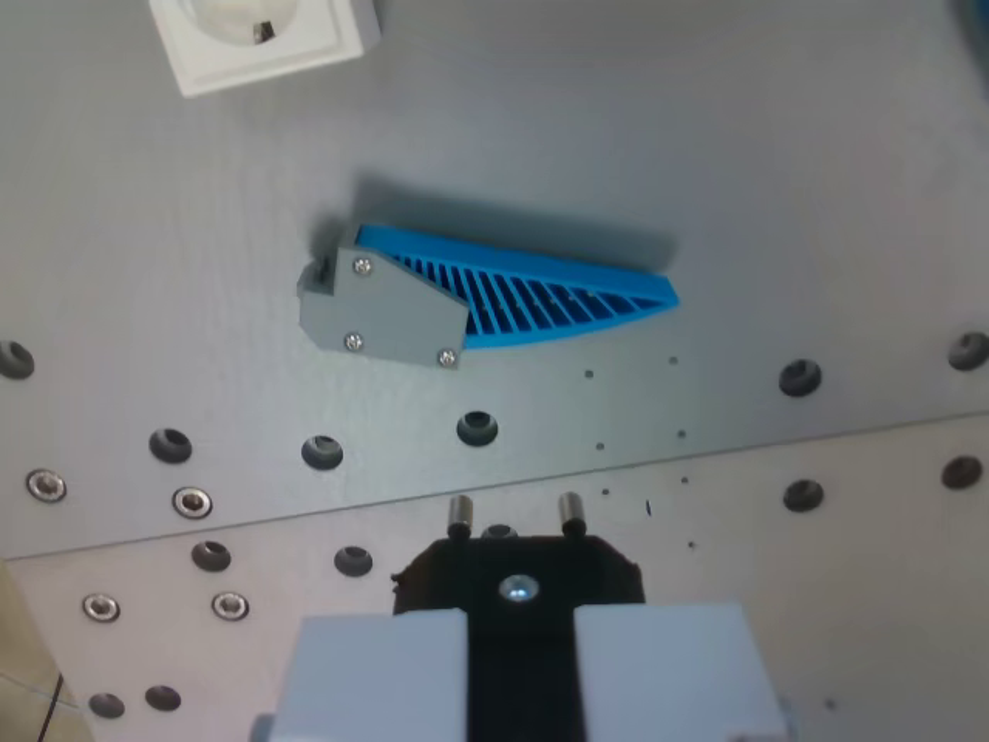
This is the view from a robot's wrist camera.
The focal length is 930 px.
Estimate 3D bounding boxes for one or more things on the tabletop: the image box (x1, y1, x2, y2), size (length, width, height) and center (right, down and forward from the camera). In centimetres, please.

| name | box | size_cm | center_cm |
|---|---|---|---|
| blue ribbed plastic finger | [355, 226, 678, 348] | [12.0, 3.4, 3.4] | [0.7, -3.2, 36.8] |

